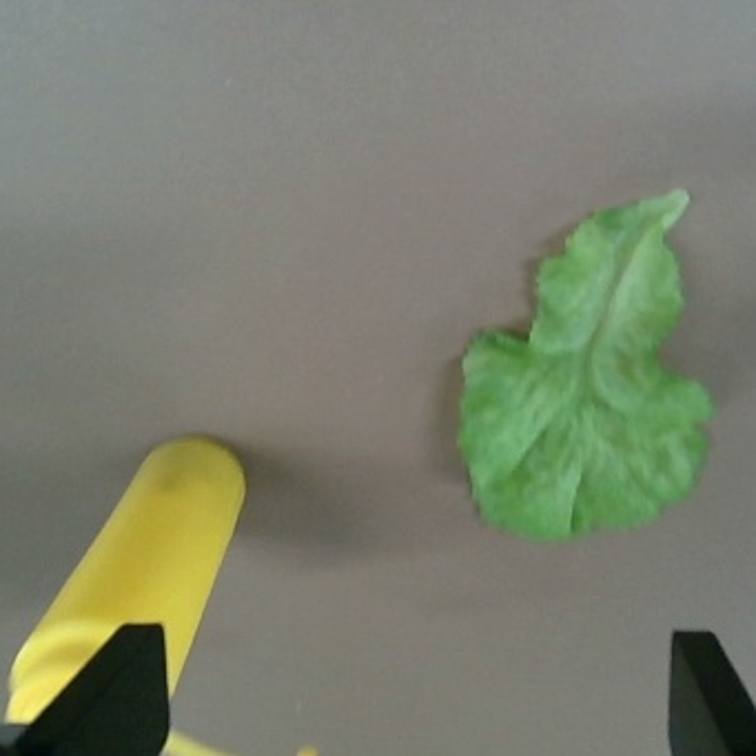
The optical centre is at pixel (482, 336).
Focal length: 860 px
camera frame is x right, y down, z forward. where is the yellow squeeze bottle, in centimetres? (-11.3, 8.0, 29.0)
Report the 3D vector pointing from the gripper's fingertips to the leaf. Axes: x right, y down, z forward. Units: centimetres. (5.6, -1.4, 22.5)
